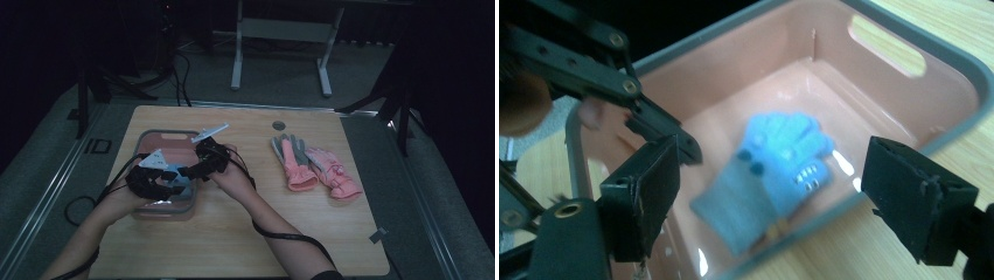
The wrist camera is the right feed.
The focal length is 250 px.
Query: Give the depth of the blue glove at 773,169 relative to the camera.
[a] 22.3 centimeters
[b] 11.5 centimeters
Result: a
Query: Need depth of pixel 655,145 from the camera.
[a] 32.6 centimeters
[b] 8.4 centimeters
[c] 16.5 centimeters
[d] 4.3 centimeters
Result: b
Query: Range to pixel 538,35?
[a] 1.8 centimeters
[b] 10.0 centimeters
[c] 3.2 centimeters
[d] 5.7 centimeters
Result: b
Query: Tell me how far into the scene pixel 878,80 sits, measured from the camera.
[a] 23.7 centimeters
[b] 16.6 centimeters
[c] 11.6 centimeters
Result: a
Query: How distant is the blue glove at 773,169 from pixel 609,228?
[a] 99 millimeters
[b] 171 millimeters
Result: b
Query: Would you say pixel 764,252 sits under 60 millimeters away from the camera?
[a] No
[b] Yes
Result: a
